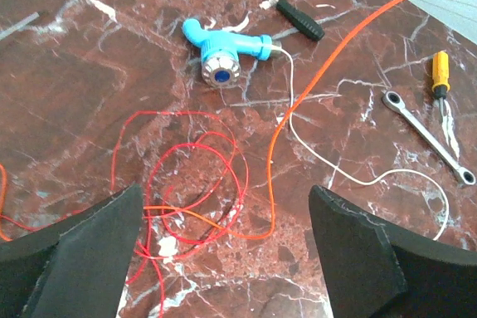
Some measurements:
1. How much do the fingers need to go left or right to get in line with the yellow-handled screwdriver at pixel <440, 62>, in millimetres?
Best guess: 289 millimetres right.
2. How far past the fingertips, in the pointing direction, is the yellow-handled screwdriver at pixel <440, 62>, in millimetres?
Roughly 280 millimetres.
